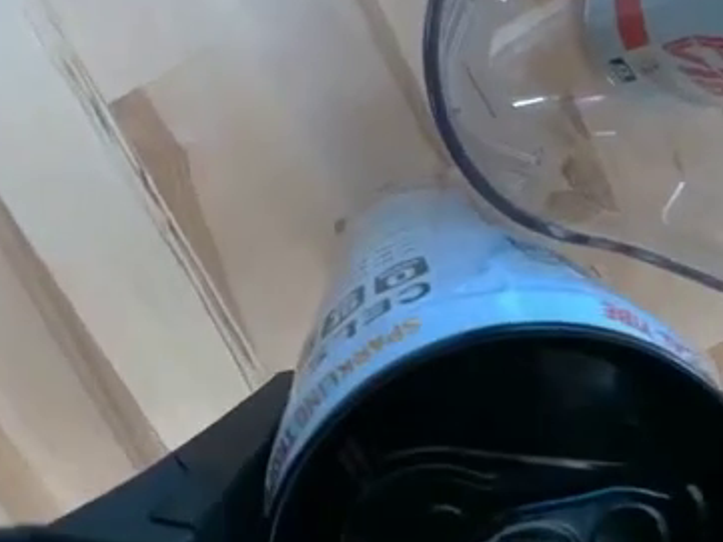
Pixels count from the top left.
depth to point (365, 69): 8 in
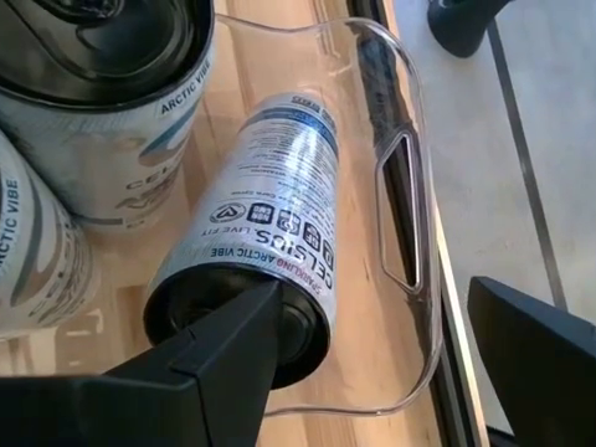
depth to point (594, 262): 65 in
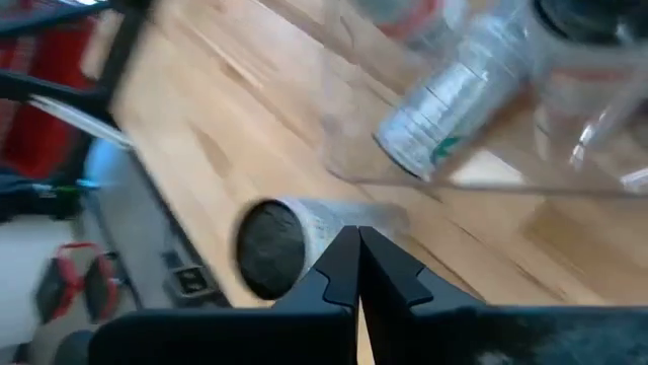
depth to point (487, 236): 10 in
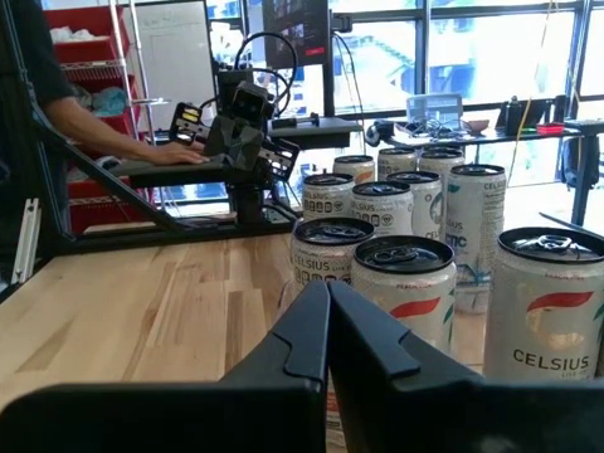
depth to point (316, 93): 57 in
